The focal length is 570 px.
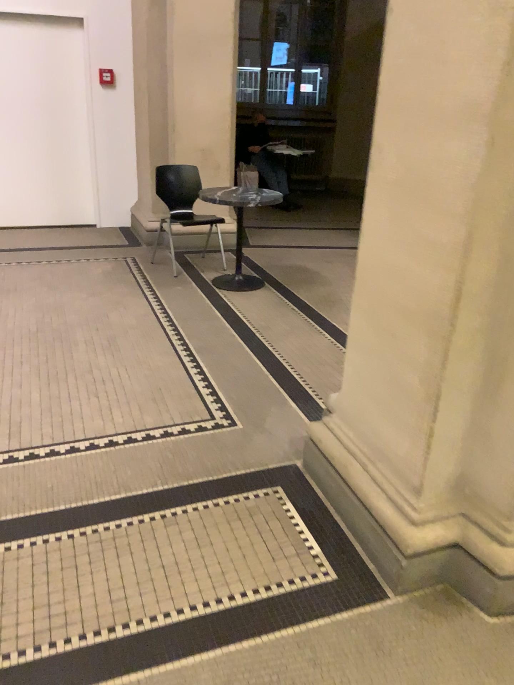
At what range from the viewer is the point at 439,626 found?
5.54 ft

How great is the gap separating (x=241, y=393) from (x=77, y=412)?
805 millimetres

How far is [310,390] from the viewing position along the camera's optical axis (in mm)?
2990

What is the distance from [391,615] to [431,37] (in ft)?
5.42

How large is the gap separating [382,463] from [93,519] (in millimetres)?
1042

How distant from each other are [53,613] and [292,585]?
72cm

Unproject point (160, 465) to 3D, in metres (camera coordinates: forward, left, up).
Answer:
(2.33, 0.39, -0.54)

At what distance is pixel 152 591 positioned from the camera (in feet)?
5.74

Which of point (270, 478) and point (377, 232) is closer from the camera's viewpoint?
point (377, 232)

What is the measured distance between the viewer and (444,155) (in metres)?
1.51

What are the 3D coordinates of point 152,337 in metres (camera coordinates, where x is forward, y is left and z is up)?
(3.53, 0.64, -0.01)

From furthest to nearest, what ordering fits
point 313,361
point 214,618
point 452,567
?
point 313,361 > point 452,567 > point 214,618

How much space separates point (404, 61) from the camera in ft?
5.32

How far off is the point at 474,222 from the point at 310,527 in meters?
1.18

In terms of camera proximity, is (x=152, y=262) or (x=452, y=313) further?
(x=152, y=262)

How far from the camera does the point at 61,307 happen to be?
12.9 feet

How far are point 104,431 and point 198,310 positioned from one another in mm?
1578

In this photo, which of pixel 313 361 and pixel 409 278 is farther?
pixel 313 361

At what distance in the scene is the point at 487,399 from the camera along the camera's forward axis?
1.65 metres

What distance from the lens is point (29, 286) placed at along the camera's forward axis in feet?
14.1

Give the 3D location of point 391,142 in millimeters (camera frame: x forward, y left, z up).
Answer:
(1726, -409, 586)

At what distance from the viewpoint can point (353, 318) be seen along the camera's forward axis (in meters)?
2.03

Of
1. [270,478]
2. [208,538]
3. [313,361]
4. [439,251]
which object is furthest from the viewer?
[313,361]
